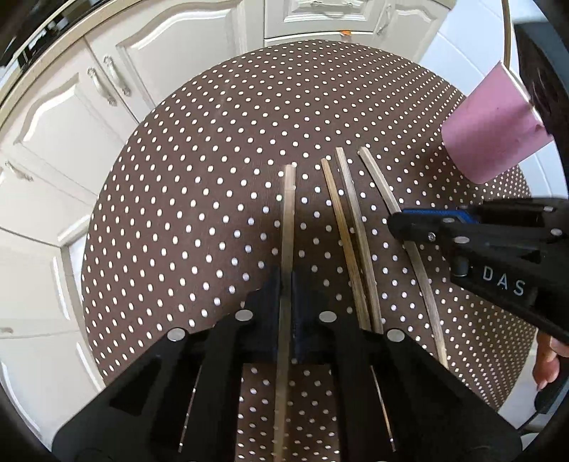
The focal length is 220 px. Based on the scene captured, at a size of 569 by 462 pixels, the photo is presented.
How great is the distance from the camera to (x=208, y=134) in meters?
0.151

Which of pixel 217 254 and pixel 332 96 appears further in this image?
pixel 332 96

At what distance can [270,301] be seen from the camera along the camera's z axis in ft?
0.292

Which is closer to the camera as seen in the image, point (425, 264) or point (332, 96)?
point (425, 264)

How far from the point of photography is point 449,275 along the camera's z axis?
0.133m

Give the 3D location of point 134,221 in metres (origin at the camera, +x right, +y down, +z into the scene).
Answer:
(-0.109, 0.002, 0.132)

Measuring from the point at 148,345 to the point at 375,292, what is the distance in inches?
6.19

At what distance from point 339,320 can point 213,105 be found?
0.176m

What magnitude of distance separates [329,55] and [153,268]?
25.7 cm

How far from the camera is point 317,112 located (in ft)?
0.534

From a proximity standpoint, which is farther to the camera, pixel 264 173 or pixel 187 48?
pixel 187 48

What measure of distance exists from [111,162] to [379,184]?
76.7cm

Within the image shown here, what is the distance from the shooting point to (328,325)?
0.073 metres

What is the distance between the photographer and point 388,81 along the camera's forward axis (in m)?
0.183

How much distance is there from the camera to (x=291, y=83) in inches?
6.68

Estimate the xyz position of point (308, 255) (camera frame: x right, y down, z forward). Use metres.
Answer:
(0.014, 0.022, 0.133)

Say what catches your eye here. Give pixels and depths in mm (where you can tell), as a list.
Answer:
- brown dotted cloth [199, 198]: 138 mm
- pink cup-like container [494, 131]

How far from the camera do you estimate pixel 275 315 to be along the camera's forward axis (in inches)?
3.22
